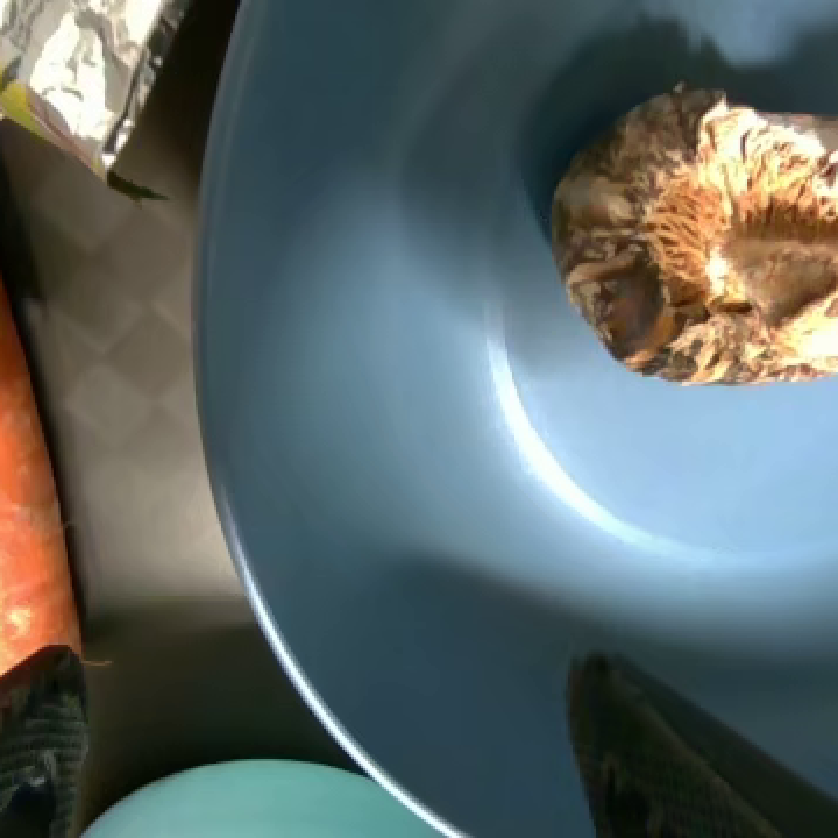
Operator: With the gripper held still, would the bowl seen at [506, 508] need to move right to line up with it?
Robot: no
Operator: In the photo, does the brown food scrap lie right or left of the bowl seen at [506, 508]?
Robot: right
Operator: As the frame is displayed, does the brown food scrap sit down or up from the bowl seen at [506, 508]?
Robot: up
